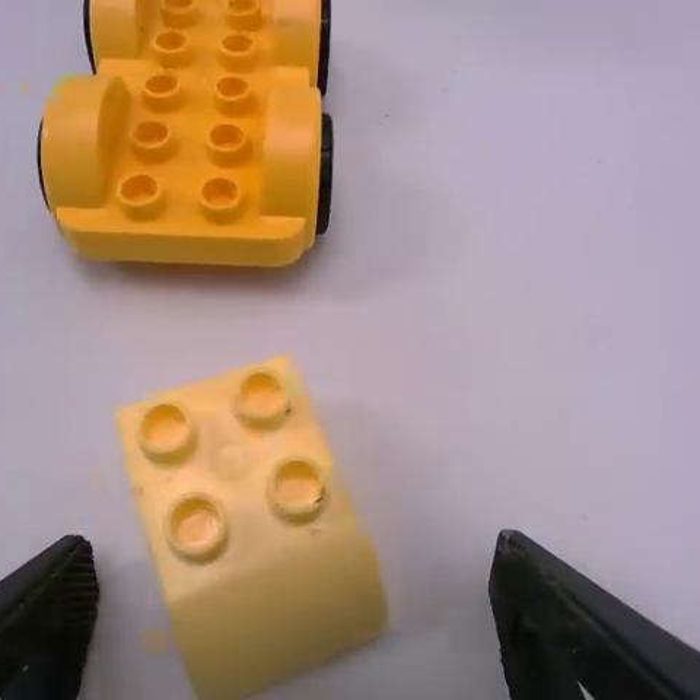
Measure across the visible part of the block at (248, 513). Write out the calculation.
Actual size ≈ 4.9 cm
Edges: (204, 381), (301, 672)
Size in pixels = sqrt((301 - 204)^2 + (672 - 381)^2) = 307 px
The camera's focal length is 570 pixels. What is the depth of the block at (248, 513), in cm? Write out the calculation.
Depth = focal length * actual size / size in pixels = 570 * 4.9 / 307 = 9.1 cm
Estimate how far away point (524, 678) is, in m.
0.083
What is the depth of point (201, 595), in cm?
8.1
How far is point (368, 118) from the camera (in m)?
0.161
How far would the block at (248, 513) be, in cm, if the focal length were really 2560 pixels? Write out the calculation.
Depth = focal length * actual size / size in pixels = 2560 * 4.9 / 307 = 40.9 cm
